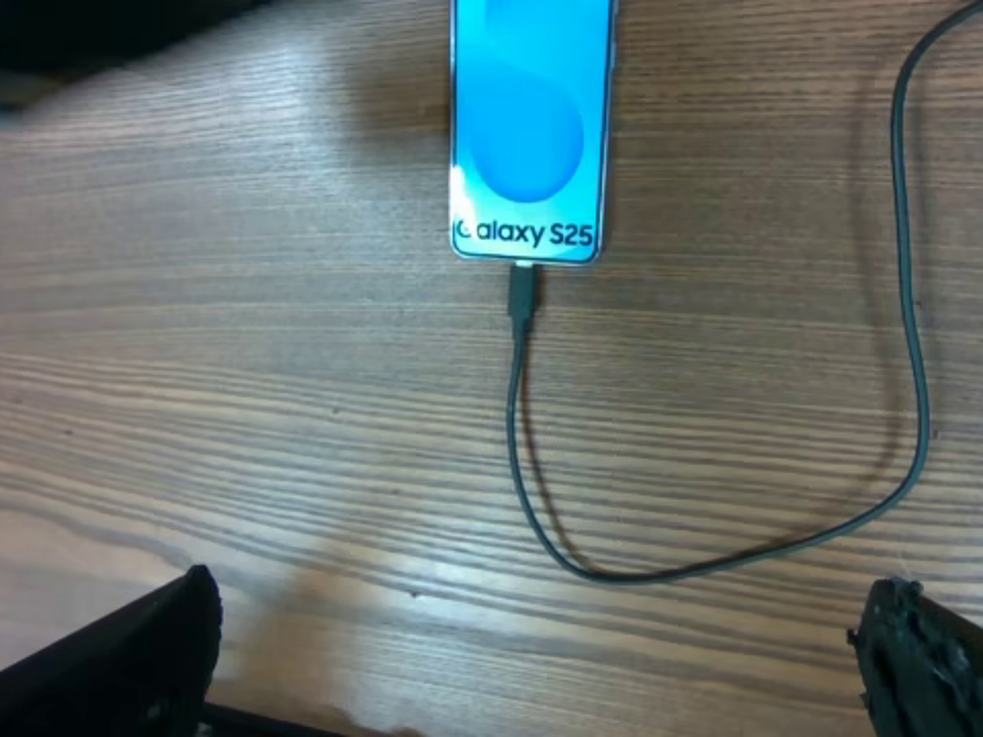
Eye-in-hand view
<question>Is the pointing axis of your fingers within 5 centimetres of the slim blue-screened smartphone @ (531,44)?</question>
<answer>No</answer>
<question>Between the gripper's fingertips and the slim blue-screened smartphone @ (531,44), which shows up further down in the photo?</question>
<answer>In the photo, the gripper's fingertips appear further down.</answer>
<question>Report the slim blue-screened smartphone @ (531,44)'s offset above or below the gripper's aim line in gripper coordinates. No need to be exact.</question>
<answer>You'd move 8 centimetres up.</answer>
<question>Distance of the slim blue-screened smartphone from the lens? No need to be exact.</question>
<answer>Roughly 27 centimetres from the viewpoint.</answer>
